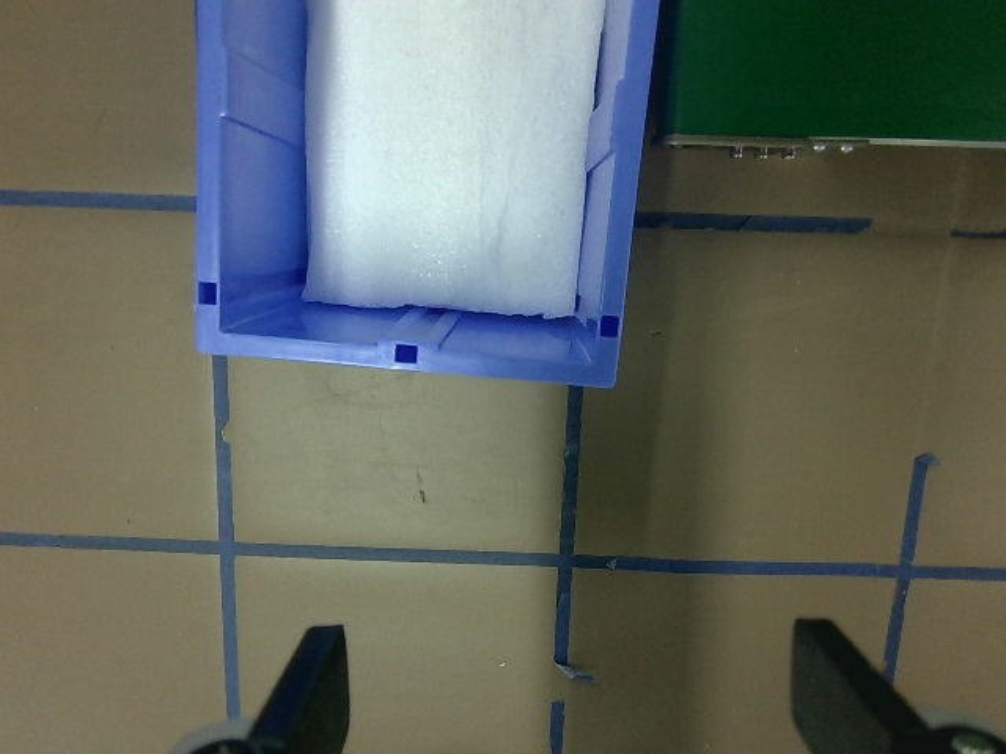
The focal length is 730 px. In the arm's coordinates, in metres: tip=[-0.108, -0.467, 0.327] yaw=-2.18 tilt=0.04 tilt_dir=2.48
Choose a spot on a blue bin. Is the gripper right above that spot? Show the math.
Blue bin: at (253, 313)
Where the gripper would land: (530, 386)
Offset right in the picture ≈ -0.147 m
Offset up in the picture ≈ 0.060 m
Picture right, in the arm's axes = (cos(yaw), sin(yaw)) = (cos(-2.18), sin(-2.18)) = (-0.572, -0.820)
Picture up, in the arm's axes = (-sin(yaw), cos(yaw)) = (0.820, -0.572)
Move = offset right × picture right + offset up × picture up = -0.147 × (-0.572, -0.820) + 0.060 × (0.820, -0.572) = (0.133, 0.086) m
Target = tip + move = (-0.108, -0.467) + (0.133, 0.086) = (0.025, -0.381) m
Length of the move = √(0.133² + 0.086²) = 0.158 m
Lined up (within 0.02 m)? 0.158 ≥ 0.02, so no
